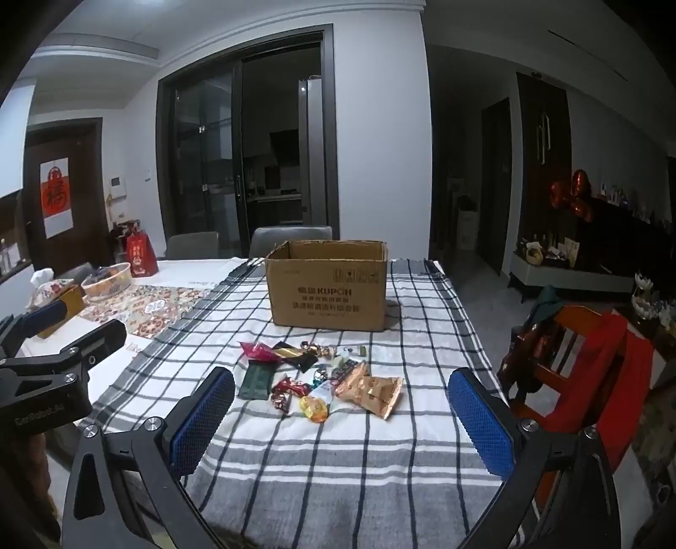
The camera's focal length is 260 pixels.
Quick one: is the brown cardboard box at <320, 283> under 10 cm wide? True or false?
false
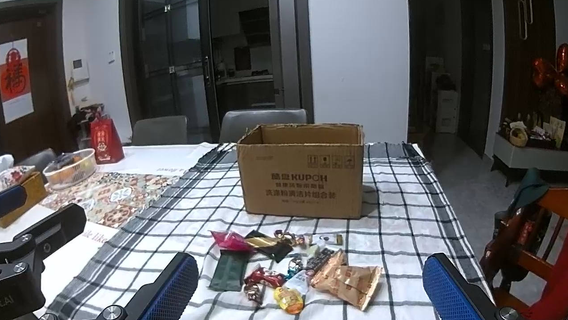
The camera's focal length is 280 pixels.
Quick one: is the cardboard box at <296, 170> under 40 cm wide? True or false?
true
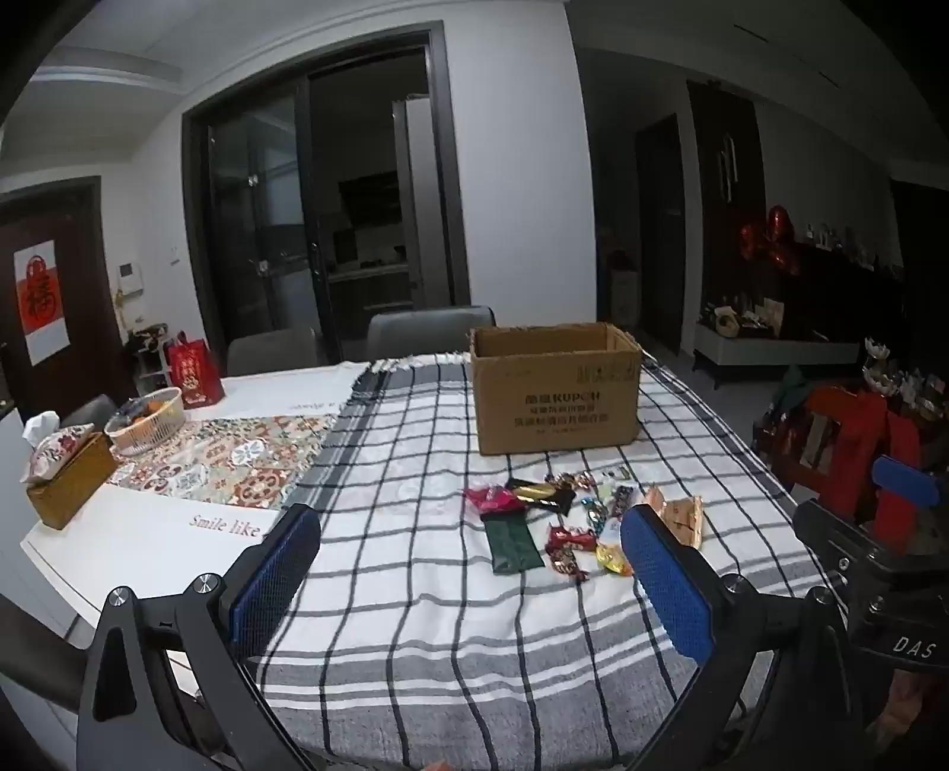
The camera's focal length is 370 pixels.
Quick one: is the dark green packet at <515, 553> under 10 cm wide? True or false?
true
